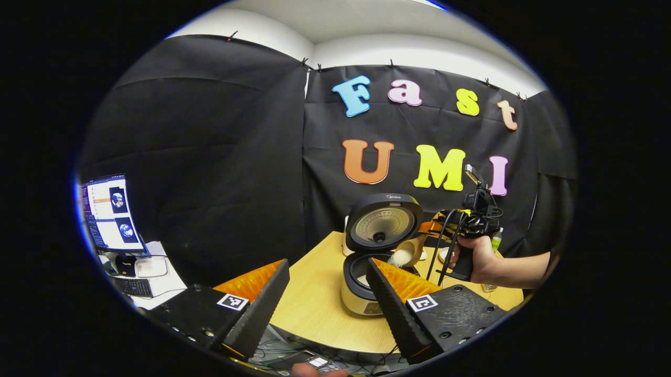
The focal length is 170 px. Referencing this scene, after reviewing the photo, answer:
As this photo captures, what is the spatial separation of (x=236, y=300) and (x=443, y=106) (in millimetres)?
1257

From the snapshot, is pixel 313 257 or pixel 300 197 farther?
pixel 300 197

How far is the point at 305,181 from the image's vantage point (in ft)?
3.734

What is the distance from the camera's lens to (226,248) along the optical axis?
72.7cm

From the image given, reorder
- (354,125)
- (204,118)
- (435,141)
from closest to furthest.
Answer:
(204,118)
(435,141)
(354,125)

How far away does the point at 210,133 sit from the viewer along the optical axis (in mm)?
585

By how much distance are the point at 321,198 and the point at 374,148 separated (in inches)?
20.24

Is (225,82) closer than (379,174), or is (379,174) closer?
(225,82)

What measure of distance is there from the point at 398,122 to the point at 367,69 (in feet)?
1.750

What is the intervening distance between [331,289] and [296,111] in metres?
1.137

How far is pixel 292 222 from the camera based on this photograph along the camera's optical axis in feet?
3.582

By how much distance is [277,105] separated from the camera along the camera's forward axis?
855 mm

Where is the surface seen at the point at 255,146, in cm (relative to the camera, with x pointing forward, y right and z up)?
(80.8, -44.0, 27.6)

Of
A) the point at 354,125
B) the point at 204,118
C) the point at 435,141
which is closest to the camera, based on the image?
the point at 204,118

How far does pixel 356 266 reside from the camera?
47.5 centimetres

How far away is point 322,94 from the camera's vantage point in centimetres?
102.4

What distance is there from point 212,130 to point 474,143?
1478 millimetres

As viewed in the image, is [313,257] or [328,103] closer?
[313,257]

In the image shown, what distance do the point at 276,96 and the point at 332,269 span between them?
1105mm

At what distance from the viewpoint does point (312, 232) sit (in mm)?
1194

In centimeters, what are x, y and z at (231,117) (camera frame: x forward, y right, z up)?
(64.7, -52.7, 42.5)

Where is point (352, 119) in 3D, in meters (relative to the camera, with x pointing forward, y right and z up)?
(1.016, 0.107, 0.542)

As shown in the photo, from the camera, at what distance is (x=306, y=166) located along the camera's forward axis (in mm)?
1111
